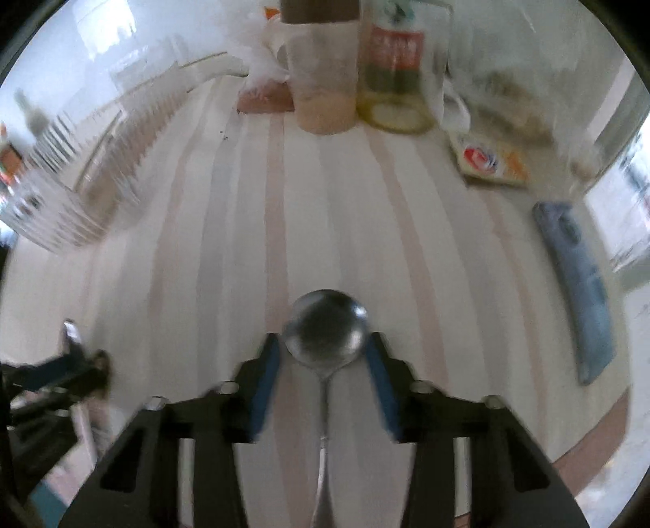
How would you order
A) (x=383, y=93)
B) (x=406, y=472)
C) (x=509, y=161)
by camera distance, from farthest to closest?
(x=383, y=93), (x=509, y=161), (x=406, y=472)

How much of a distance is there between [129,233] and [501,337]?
303 mm

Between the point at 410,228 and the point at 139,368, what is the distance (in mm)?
214

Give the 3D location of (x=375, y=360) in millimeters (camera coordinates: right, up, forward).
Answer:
(22, -37, 107)

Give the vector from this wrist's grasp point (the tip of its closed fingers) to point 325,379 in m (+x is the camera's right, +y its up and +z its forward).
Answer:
(-0.001, -0.020, 0.002)

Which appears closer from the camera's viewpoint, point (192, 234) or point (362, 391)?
point (362, 391)

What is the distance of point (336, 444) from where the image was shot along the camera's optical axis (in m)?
0.118

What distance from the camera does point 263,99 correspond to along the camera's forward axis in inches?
7.91

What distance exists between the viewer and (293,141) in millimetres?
195

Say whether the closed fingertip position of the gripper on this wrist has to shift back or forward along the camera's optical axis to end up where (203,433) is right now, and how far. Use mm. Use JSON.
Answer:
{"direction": "back", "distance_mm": 71}

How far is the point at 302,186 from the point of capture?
17.7 centimetres

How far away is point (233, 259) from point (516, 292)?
201 mm

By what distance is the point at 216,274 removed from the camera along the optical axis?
0.508 feet

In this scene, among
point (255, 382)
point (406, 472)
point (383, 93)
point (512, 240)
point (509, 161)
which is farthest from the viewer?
point (383, 93)

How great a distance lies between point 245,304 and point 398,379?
0.100 meters

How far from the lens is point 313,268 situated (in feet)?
0.506

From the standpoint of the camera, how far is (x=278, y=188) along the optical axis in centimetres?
17.7

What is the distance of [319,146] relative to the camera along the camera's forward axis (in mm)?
191

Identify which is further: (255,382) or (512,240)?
(512,240)

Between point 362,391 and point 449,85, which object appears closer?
point 362,391

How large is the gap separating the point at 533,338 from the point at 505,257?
64 mm

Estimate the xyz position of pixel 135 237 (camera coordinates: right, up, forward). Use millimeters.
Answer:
(-163, 34, 170)

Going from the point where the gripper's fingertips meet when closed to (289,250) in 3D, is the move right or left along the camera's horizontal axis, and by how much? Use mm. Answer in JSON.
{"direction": "left", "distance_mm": 24}

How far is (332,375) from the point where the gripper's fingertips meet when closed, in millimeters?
18

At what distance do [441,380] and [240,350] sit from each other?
12.0 cm

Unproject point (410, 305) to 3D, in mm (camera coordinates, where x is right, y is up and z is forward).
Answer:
(51, -17, 144)

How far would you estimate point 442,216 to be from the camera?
16.5cm
